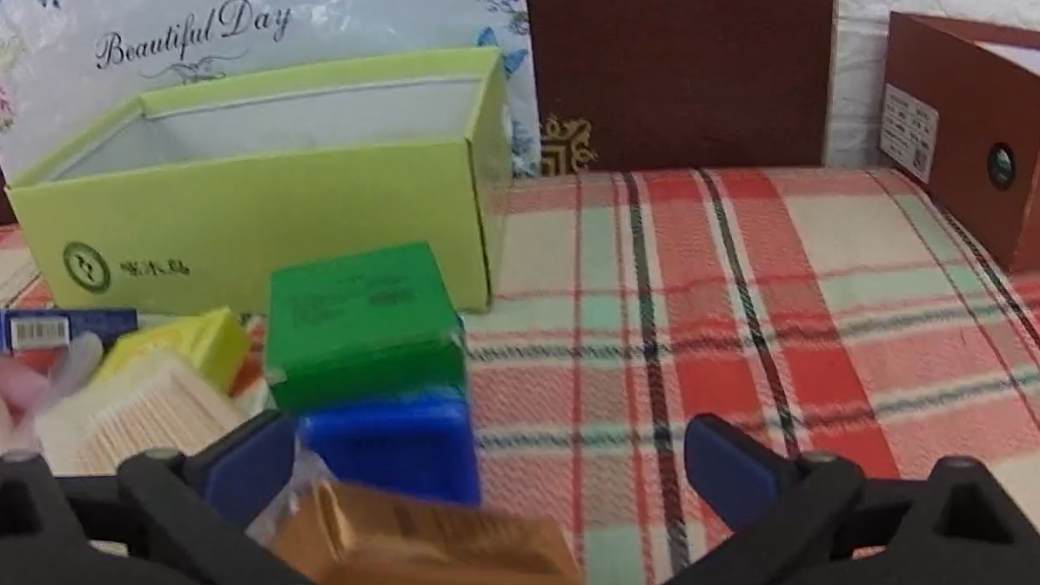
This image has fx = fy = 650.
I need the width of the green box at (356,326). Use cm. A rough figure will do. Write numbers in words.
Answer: Six centimetres
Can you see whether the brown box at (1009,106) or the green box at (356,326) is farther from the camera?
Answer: The brown box
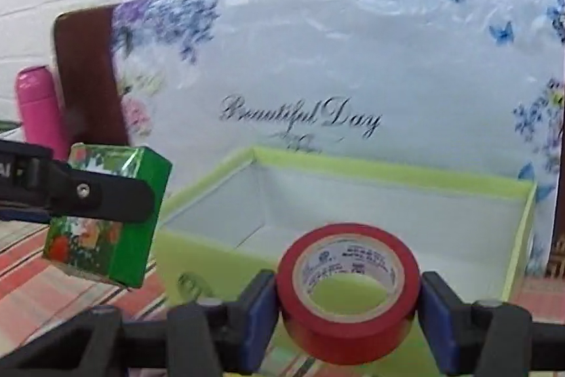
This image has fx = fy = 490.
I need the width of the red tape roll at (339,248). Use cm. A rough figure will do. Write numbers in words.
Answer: Four centimetres
